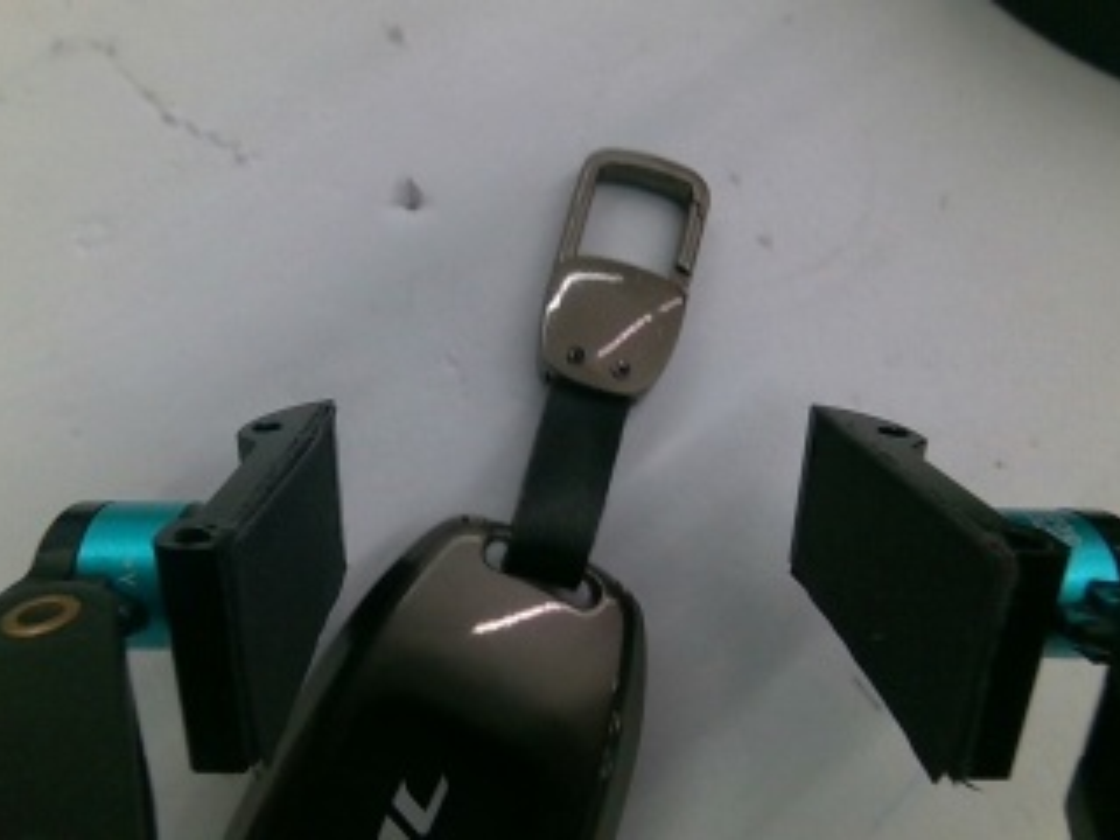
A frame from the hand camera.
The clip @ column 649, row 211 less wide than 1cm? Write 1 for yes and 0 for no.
0

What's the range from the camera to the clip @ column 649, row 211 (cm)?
About 12.6cm from the camera.

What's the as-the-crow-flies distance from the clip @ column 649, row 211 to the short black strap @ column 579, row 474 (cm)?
Looks like 4.8cm.

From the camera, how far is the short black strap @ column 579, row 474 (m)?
Roughly 0.108m.

